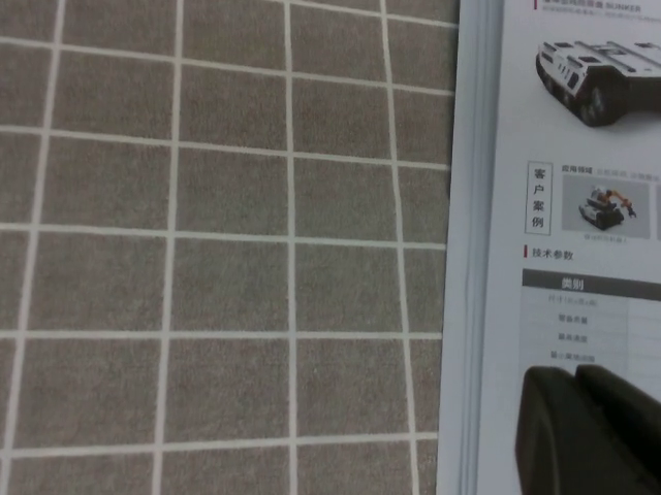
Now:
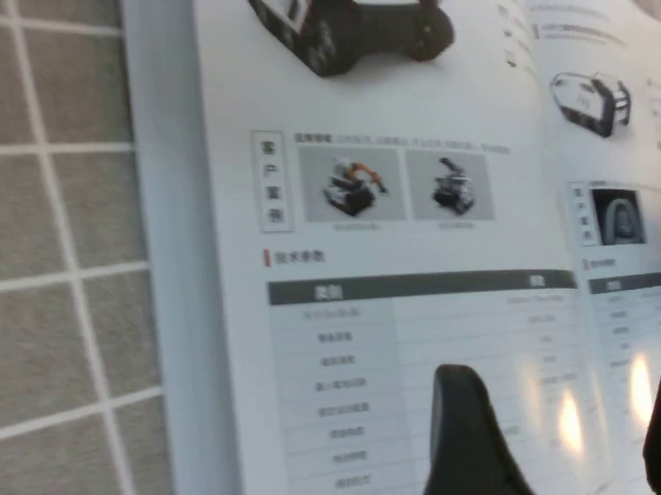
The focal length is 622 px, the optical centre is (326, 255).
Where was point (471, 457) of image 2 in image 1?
on the gripper
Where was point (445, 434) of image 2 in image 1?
on the gripper
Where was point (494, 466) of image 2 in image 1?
on the gripper
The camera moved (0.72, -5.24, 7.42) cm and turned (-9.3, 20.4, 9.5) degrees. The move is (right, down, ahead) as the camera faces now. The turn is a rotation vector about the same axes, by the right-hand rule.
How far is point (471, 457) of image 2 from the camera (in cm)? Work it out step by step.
In image 1: it moves with the camera, so can't triangulate
Depth ~ 8.0 cm
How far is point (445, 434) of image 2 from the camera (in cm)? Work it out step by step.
In image 1: it moves with the camera, so can't triangulate
Depth ~ 8.6 cm
